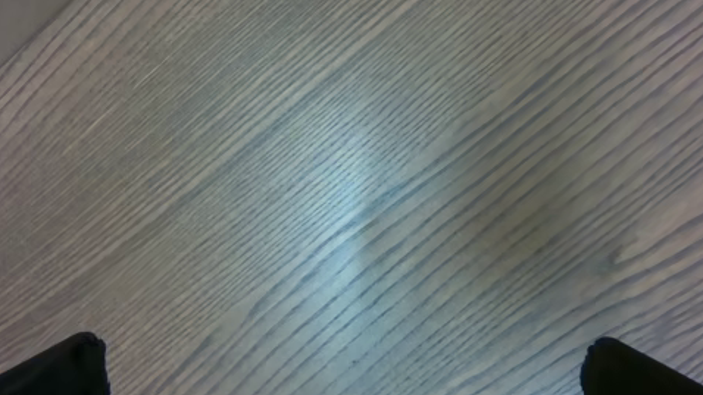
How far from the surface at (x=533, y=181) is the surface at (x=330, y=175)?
about 13 centimetres

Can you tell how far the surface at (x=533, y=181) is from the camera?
about 30 centimetres

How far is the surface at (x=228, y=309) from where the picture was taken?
about 33 centimetres

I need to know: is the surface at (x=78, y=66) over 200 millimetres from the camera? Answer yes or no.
yes

